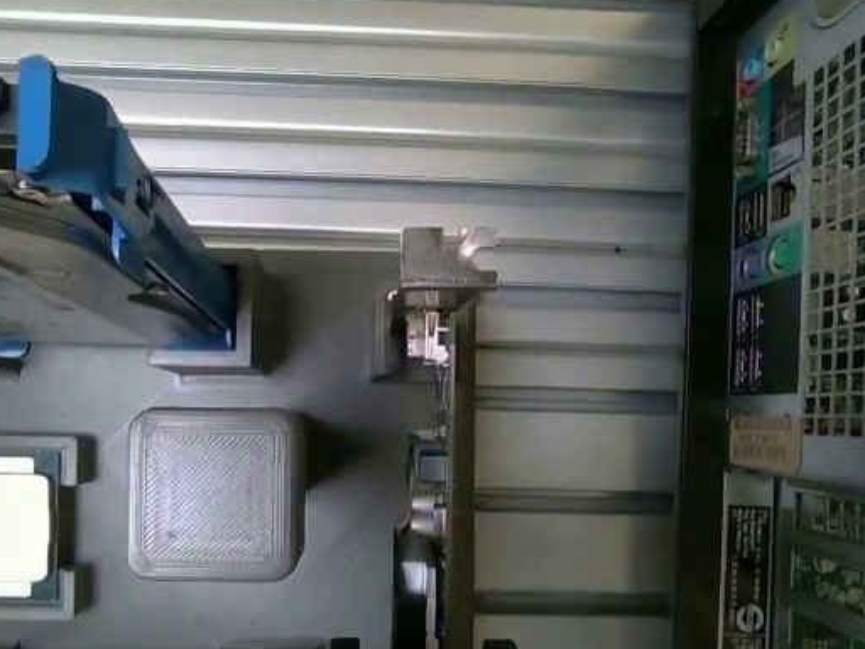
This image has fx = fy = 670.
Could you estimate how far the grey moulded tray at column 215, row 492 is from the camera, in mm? Approx. 108 mm
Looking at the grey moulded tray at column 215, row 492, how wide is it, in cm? Approx. 2.8 cm
